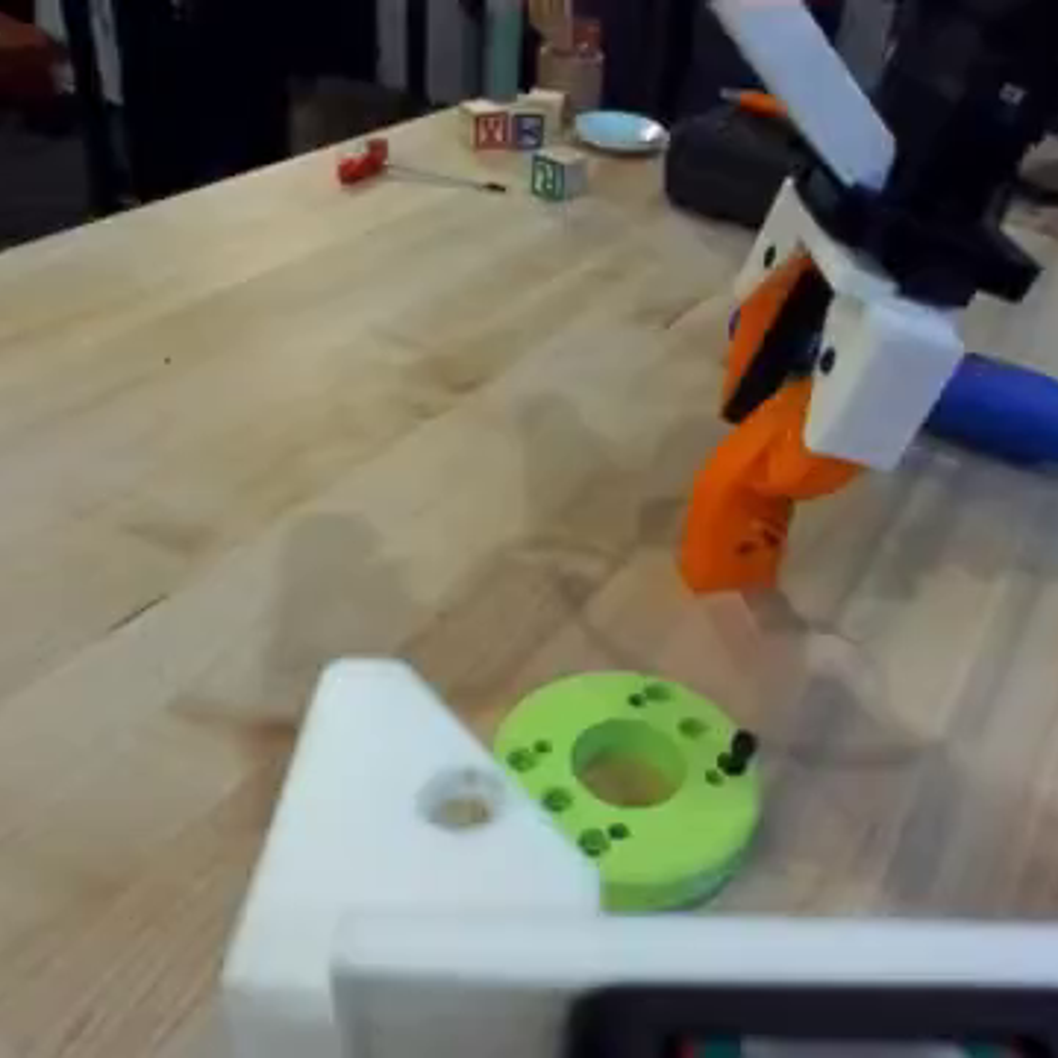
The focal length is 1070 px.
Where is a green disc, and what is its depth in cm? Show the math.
Position in the image: (615, 736)
Edges: (570, 676), (721, 885)
Span in pixels = sqrt((721 - 570)^2 + (885 - 676)^2) = 258 px
Actual span ≈ 8.9 cm
Distance from the camera = focal length * actual span / span in pixels = 1070 * 8.9 / 258 = 36.9 cm
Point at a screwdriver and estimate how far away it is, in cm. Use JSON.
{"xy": [368, 163], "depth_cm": 81.8}
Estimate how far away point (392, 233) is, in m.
0.73
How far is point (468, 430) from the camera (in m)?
0.54
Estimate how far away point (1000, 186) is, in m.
0.35
